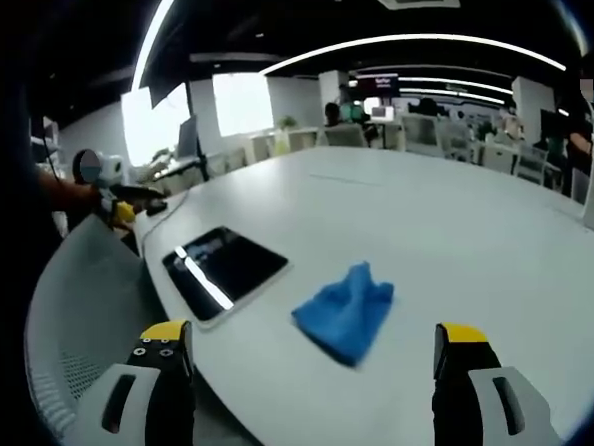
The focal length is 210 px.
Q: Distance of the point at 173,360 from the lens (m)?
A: 0.062 metres from the camera.
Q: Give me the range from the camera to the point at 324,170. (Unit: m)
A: Somewhere near 0.772 metres.
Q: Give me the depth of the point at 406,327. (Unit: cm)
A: 18.3 centimetres.
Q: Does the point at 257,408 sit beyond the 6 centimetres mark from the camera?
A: yep
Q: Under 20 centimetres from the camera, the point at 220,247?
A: nope
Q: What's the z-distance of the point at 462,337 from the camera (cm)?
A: The point at 462,337 sits about 6.6 centimetres away.
